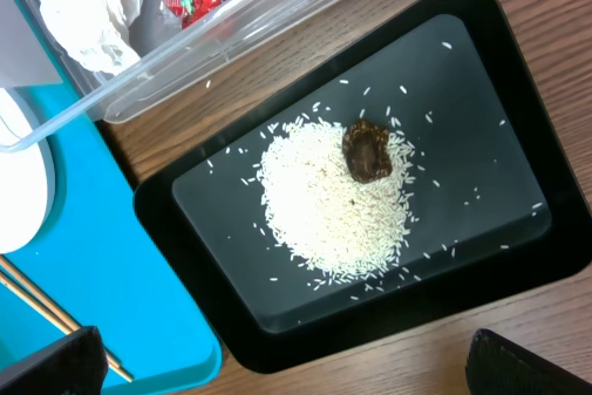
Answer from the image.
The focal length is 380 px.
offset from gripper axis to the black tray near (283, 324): left: 0.2 centimeters, down: 16.5 centimeters
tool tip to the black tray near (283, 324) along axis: 19.7 centimeters
